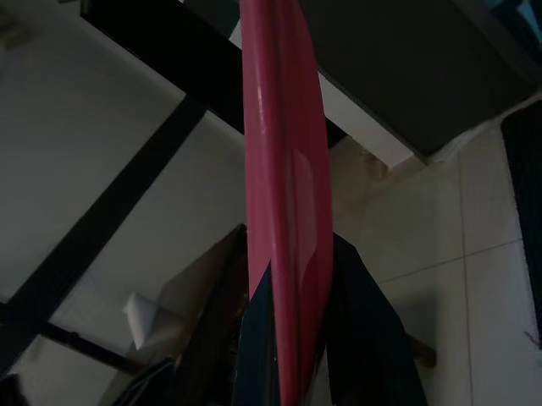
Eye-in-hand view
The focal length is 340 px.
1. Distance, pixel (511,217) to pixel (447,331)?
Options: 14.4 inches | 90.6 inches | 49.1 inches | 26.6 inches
14.4 inches
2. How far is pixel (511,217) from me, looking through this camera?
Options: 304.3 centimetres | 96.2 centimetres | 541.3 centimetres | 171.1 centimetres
96.2 centimetres
